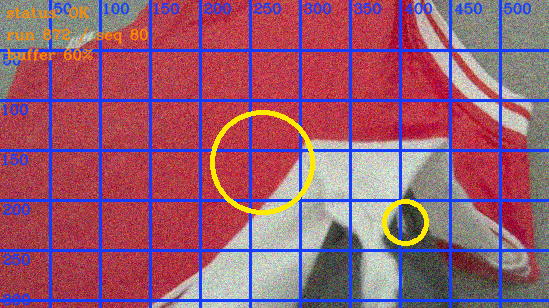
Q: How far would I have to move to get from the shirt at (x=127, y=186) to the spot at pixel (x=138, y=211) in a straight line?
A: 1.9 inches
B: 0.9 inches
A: B
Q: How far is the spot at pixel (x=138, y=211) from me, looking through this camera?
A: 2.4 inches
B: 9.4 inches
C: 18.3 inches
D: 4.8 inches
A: B
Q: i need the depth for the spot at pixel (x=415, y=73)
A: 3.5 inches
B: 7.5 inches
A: B
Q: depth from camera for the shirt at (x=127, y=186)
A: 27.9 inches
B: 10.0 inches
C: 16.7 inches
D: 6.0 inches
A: B
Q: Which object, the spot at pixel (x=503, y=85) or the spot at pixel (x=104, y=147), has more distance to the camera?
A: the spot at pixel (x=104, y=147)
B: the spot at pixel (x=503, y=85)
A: A
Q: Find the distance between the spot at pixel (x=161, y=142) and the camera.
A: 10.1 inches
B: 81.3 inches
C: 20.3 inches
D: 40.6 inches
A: A
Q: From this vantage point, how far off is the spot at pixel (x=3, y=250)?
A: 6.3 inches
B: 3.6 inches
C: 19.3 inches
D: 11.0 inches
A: D
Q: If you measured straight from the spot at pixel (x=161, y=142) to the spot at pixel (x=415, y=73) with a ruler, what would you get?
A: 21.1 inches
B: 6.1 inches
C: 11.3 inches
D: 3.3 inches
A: B
